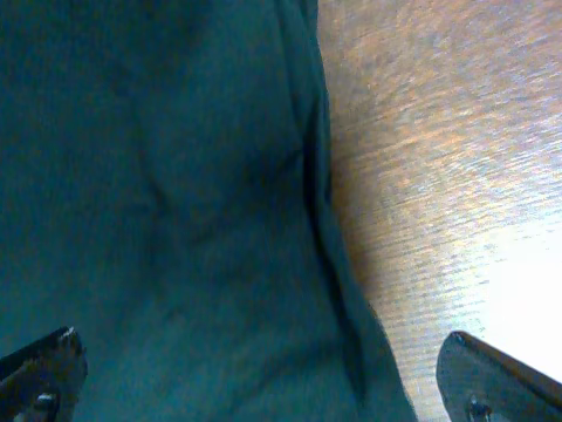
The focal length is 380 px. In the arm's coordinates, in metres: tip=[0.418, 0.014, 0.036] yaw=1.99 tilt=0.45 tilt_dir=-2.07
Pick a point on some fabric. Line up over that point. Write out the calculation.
Fabric: pixel (112, 209)
Where the gripper would land: (296, 298)
Error right in the picture: about -0.077 m
Error up in the picture: about 0.030 m
Picture right, in the arm's axes = (cos(yaw), sin(yaw)) = (cos(1.99), sin(1.99)) = (-0.407, 0.913)
Picture up, in the arm's axes = (-sin(yaw), cos(yaw)) = (-0.913, -0.407)
Move = error right * picture right + error up * picture up = -0.077 * (-0.407, 0.913) + 0.030 * (-0.913, -0.407) = (0.004, -0.083) m
Goal = tip + move = (0.418, 0.014) + (0.004, -0.083) = (0.422, -0.069) m
Length of the move = sqrt(0.004^2 + (-0.083)^2) = 0.083 m
Lined up before the move (within 0.02 m)? 0.083 >= 0.02, so no
